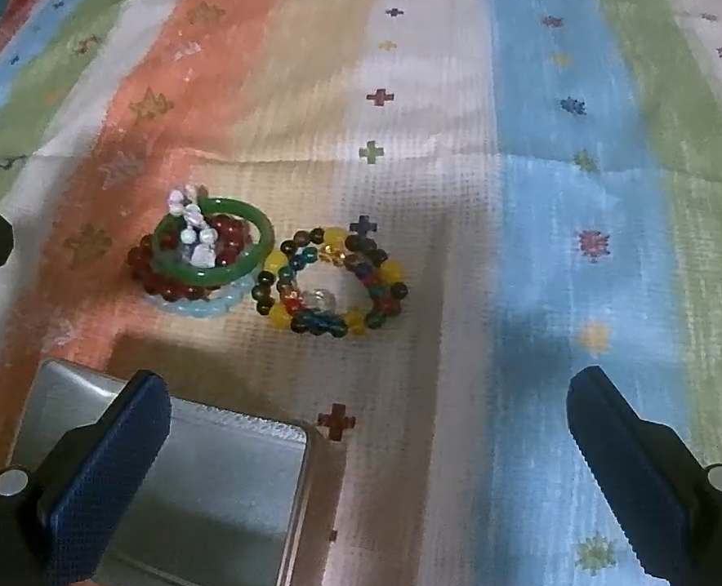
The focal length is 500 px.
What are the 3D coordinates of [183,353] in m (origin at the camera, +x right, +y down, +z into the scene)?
(-0.101, 0.036, 0.275)

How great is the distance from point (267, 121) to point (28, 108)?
27.7cm

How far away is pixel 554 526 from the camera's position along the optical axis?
209 mm

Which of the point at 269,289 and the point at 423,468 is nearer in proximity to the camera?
the point at 423,468

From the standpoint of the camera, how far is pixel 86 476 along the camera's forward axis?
76mm

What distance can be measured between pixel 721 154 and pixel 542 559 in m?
0.304

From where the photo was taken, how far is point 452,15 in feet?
1.255

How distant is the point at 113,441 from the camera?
3.41 inches

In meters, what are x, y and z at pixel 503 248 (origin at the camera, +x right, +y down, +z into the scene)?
(0.081, -0.025, 0.278)

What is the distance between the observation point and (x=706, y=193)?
0.916ft

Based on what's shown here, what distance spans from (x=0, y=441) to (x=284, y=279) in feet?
0.695

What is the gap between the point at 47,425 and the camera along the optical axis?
209 millimetres

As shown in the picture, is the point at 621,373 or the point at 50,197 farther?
the point at 50,197

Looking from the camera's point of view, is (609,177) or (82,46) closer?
(609,177)

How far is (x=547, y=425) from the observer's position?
23.3 cm

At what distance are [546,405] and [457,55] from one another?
27.0 centimetres

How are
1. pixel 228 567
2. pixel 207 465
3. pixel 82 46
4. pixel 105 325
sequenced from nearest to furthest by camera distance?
pixel 228 567 → pixel 207 465 → pixel 105 325 → pixel 82 46

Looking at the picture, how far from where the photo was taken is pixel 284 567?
165mm

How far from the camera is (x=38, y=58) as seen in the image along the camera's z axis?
0.440 m

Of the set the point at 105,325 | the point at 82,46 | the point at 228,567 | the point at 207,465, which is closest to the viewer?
the point at 228,567

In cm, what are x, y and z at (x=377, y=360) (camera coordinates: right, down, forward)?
(0.9, 3.5, 26.1)

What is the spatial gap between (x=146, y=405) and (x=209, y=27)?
1.386 feet

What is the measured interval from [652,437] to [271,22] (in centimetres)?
44.4
